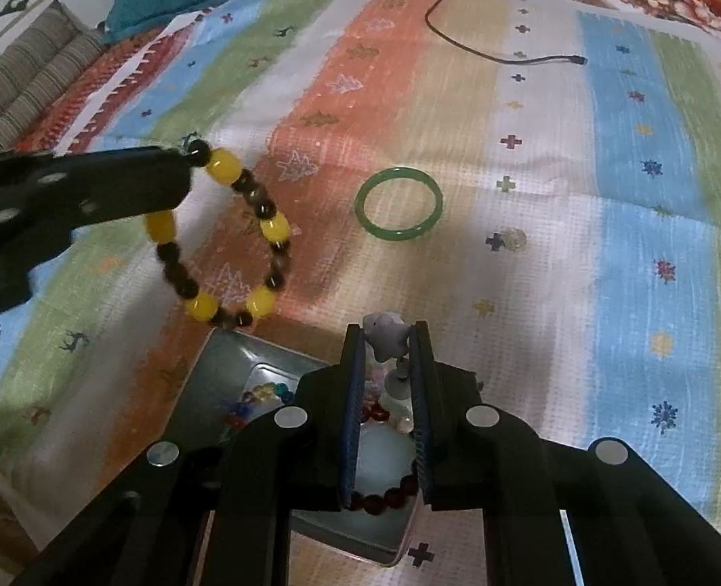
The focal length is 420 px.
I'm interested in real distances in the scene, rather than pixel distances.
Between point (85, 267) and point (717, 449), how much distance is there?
561 mm

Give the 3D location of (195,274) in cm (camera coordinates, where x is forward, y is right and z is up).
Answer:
(32.4, -13.6, 1.3)

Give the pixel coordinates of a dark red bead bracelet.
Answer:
(388, 498)

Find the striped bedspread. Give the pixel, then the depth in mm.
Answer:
(632, 217), 286 mm

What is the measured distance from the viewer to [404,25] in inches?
18.32

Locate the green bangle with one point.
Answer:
[398,203]

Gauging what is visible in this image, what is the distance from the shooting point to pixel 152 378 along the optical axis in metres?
0.286

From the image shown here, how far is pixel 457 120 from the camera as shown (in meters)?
0.370

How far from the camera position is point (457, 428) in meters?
0.081

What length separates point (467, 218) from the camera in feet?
1.045

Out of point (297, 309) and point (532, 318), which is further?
point (297, 309)

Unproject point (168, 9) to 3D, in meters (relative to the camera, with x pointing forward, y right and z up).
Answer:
(0.596, -0.384, 0.519)

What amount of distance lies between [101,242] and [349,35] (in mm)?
396

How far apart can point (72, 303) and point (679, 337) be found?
0.520 metres

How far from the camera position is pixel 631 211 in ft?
0.944

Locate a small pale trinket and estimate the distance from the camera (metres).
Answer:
[386, 332], 0.123 metres

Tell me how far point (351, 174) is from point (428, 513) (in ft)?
0.910

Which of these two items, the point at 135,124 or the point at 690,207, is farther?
the point at 135,124

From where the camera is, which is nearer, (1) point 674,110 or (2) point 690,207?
(2) point 690,207

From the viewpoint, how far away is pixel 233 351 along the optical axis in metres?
0.252

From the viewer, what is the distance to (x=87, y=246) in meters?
0.368

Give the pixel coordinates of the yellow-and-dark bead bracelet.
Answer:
[229, 237]
